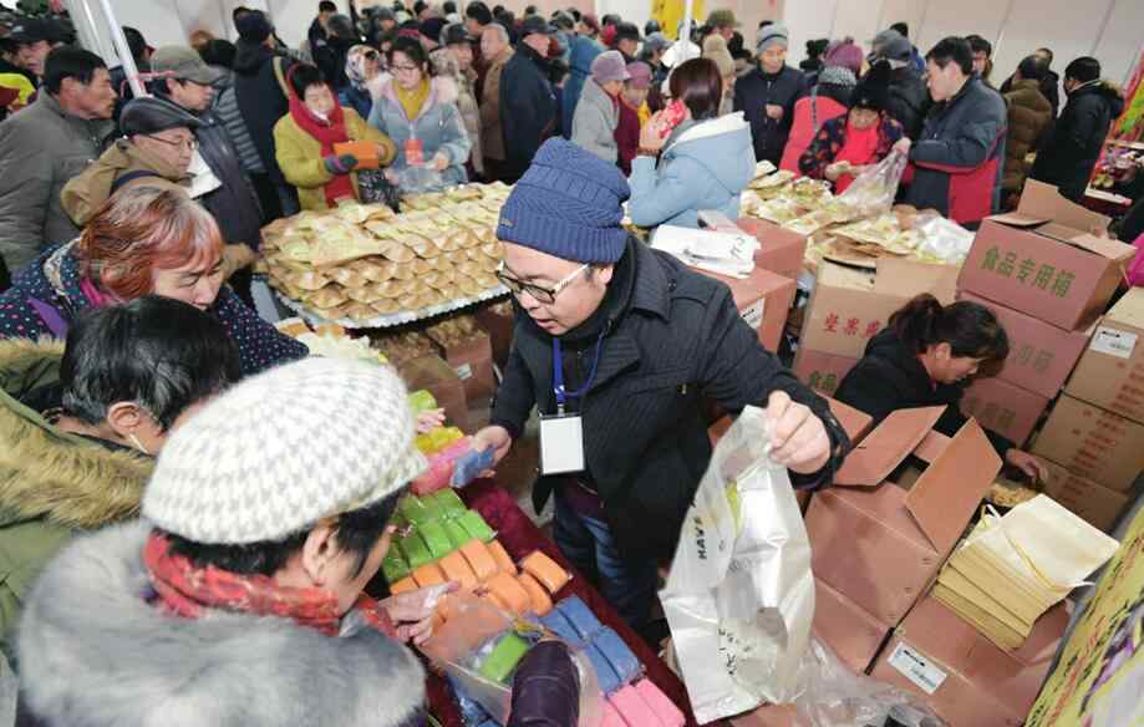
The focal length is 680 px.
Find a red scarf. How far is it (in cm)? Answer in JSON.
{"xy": [245, 593], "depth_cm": 67.1}
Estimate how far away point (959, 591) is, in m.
1.19
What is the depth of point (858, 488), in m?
1.25
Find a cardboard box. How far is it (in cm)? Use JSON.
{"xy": [896, 519], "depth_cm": 119.3}
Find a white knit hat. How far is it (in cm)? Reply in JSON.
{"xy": [285, 454], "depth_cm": 66.6}
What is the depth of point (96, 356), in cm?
93.9
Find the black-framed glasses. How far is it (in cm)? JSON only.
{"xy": [534, 288], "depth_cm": 104.2}
